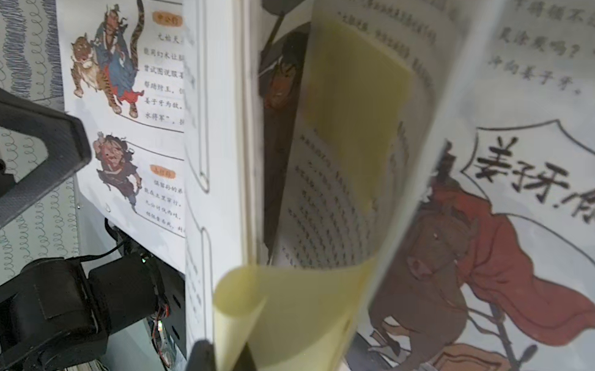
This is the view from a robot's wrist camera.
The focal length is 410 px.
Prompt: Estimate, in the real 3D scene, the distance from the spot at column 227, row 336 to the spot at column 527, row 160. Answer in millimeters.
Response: 119 mm.

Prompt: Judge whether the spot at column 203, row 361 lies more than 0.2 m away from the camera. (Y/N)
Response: N.

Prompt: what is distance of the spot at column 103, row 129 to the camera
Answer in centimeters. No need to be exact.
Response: 25 cm.

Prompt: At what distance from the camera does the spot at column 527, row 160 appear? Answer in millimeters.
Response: 155 mm.

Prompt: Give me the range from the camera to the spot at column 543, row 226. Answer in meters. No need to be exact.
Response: 0.16 m.

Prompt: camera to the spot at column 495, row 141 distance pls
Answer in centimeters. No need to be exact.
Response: 16 cm.

